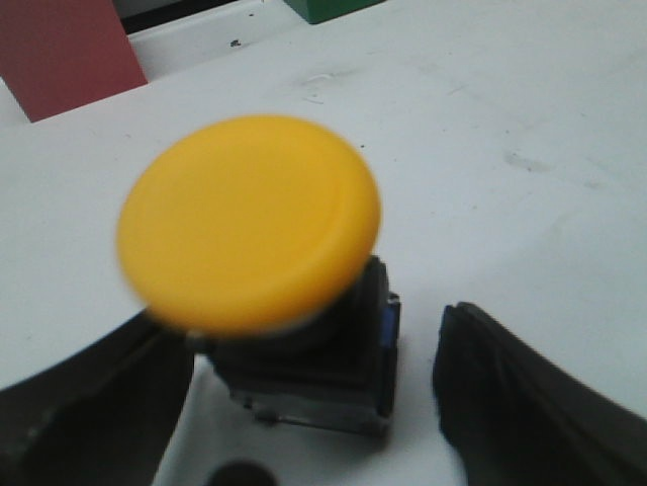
* **the point at column 314, row 49 range from camera:** 26.2 cm.
* **depth reading for the point at column 311, row 131:** 7.9 cm.
* **the point at column 270, row 375 compared to the point at column 47, row 402, nearer:** The point at column 47, row 402.
* **measured depth of the point at column 339, row 112:** 21.4 cm.
* **Euclidean the point at column 314, row 49–the point at column 339, row 112:** 6.5 cm.
